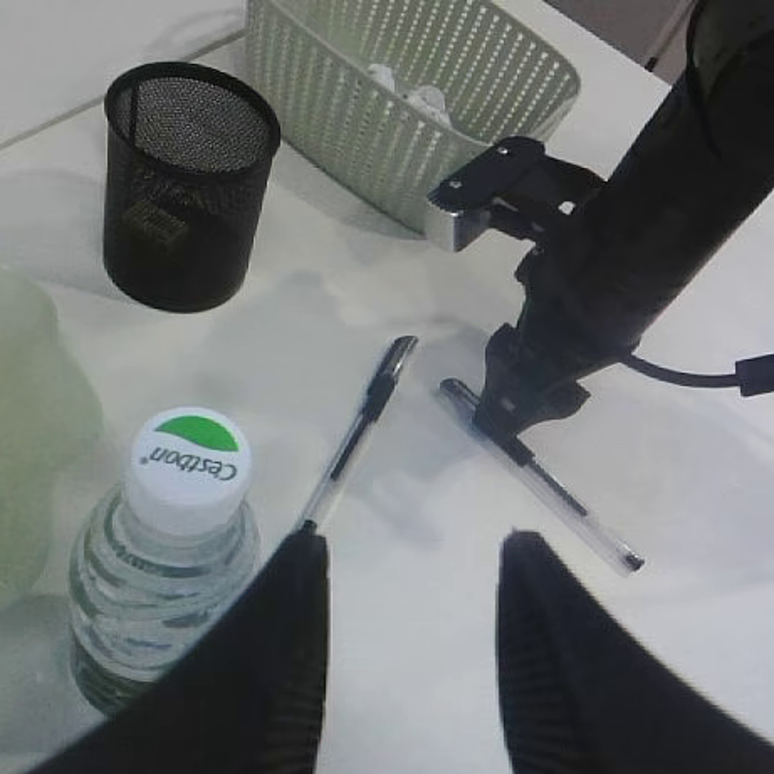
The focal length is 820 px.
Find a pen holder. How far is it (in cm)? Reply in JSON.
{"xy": [185, 185], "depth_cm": 39.4}
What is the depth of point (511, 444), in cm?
47.9
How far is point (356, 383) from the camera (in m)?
0.476
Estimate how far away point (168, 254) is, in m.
0.429
